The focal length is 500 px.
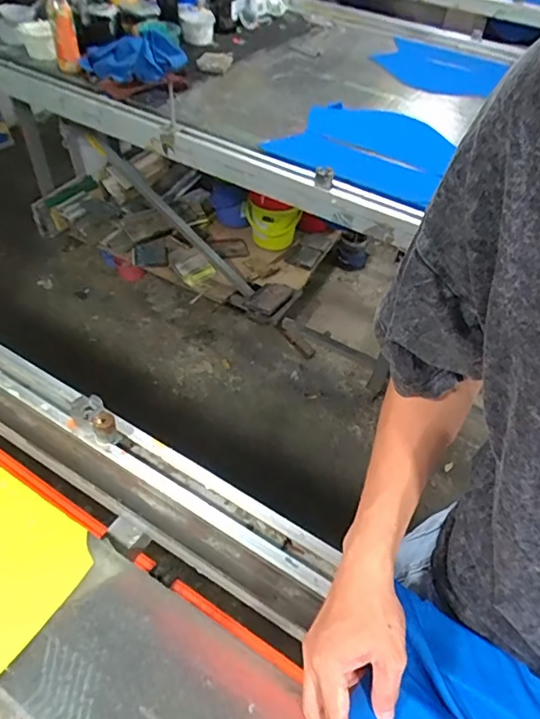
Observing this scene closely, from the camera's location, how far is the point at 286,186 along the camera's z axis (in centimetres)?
110.4

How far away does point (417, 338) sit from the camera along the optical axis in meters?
0.392

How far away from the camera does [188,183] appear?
208.0 centimetres

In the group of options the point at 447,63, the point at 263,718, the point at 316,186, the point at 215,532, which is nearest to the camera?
the point at 263,718

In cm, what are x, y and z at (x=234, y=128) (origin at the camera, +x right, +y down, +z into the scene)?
(-8.6, -55.9, 121.9)

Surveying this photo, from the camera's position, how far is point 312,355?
1843 mm

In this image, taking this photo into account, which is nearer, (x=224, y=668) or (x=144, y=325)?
(x=224, y=668)

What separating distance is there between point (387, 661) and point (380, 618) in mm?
34

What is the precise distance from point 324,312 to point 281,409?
1.672ft

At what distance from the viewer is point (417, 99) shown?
4.992ft

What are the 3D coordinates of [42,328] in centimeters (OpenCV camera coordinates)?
(-79.3, -10.7, 176.2)

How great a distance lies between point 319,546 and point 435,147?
1023 mm

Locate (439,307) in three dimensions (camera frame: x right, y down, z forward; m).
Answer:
(0.115, -0.035, 0.343)

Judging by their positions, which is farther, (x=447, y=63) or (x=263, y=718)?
(x=447, y=63)

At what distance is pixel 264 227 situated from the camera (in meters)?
1.919

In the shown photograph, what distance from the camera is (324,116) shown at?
1317 mm

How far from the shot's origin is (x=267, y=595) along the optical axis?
21.10 inches

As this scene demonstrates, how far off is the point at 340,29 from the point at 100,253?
4.027 ft

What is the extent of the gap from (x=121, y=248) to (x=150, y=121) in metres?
0.751

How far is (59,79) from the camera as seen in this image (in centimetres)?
129.0

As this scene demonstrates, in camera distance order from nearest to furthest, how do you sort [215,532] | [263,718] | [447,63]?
1. [263,718]
2. [215,532]
3. [447,63]

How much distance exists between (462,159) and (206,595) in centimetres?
72.8
